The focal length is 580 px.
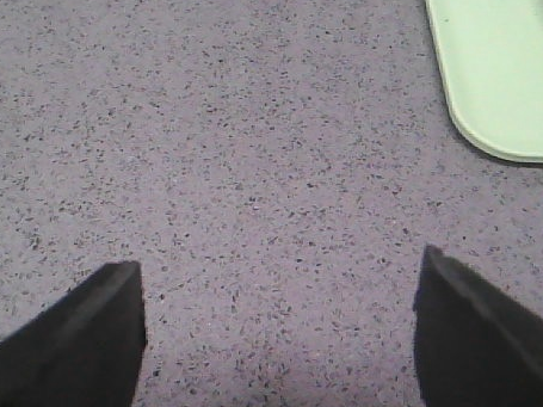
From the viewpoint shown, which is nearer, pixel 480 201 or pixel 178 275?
pixel 178 275

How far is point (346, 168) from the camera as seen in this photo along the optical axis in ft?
1.013

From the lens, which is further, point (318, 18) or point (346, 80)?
point (318, 18)

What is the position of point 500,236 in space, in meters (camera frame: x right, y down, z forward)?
(0.115, 0.017, 0.294)

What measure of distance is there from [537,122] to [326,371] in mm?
192

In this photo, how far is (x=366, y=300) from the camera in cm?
27.1

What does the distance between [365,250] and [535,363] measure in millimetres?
208

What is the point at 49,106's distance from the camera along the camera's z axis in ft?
1.038

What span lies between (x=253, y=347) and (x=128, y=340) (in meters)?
0.157

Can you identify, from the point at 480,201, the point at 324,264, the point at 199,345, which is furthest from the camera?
the point at 480,201

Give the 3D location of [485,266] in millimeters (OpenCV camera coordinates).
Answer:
(103, 30, 285)

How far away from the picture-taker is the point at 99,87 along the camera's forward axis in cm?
32.6

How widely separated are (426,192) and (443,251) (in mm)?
36

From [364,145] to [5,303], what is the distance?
7.51 inches

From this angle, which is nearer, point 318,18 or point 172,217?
point 172,217

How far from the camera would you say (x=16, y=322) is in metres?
0.256

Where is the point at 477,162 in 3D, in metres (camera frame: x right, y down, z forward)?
(0.112, -0.022, 0.317)

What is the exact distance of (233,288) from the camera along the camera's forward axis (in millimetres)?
270

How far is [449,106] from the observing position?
325 mm

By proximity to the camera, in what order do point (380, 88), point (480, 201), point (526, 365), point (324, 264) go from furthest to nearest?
1. point (380, 88)
2. point (480, 201)
3. point (324, 264)
4. point (526, 365)

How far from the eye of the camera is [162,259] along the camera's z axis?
0.274m

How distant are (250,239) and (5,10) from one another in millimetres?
215

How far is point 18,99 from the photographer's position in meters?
0.318
